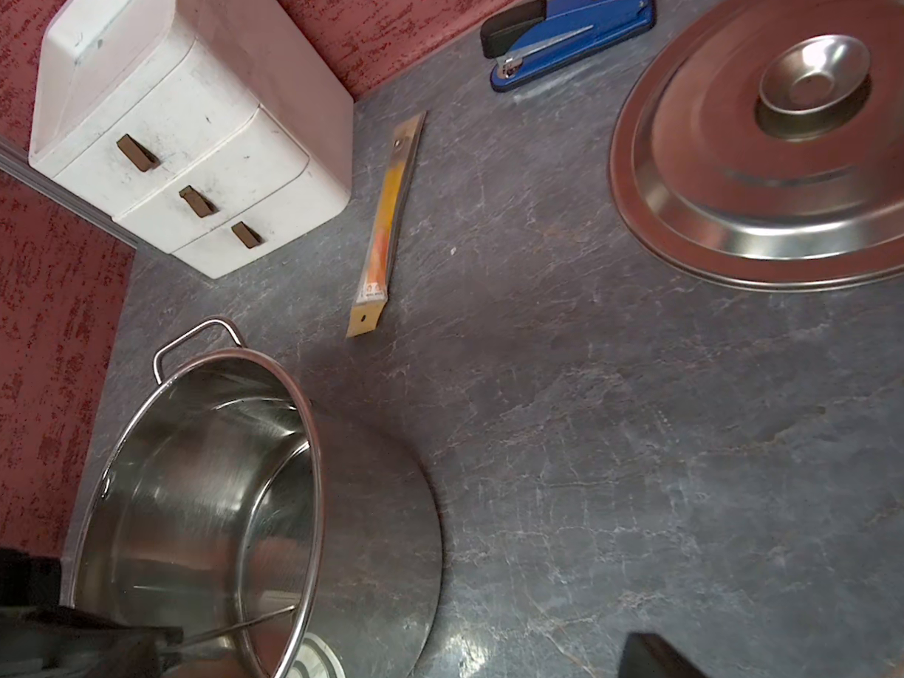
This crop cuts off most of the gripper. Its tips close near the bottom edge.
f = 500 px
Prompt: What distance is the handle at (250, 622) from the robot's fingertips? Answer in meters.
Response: 0.434

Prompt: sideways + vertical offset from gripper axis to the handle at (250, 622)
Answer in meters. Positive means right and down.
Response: (-0.130, 0.315)

